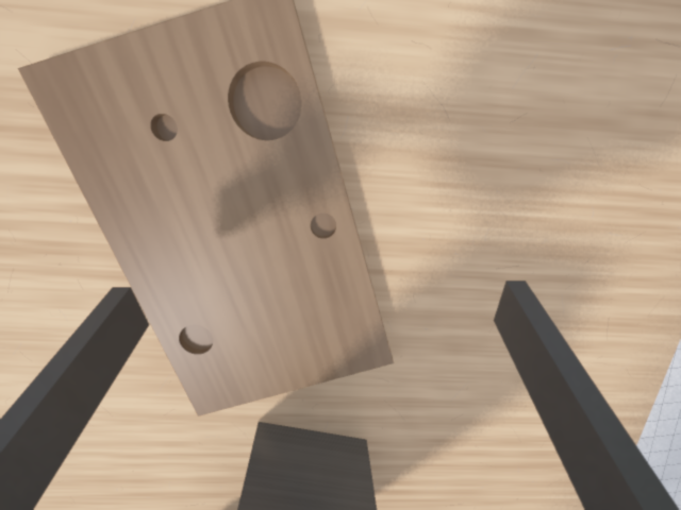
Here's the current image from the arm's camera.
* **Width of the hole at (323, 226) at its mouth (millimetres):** 11
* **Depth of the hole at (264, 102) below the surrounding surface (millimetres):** 8
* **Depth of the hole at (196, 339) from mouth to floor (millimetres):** 4
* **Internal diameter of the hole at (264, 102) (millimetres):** 27
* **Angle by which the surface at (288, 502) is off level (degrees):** 90
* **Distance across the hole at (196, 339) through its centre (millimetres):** 15
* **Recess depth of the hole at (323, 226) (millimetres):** 4
